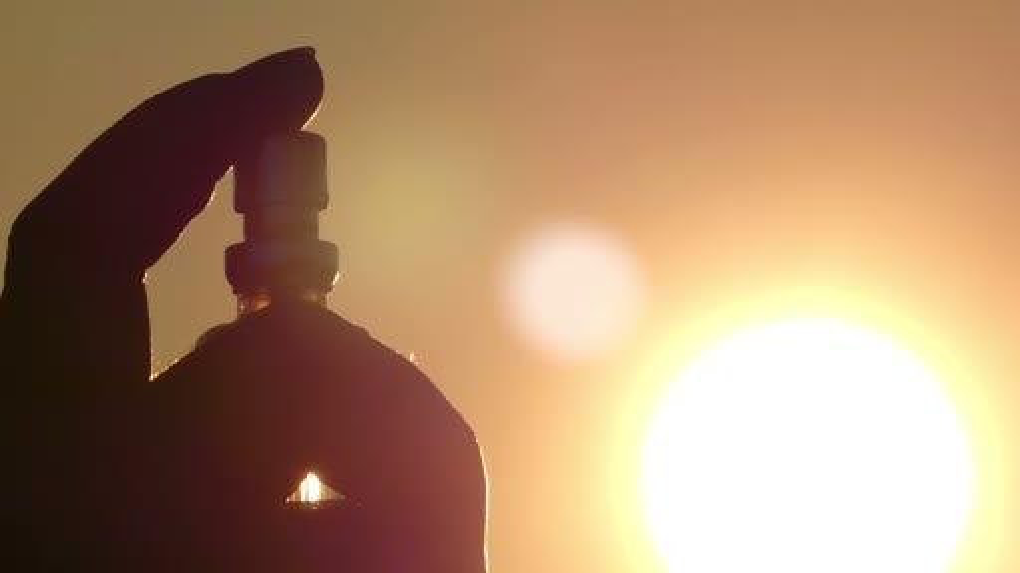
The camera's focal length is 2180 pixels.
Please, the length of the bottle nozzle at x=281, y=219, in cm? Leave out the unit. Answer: 2.5
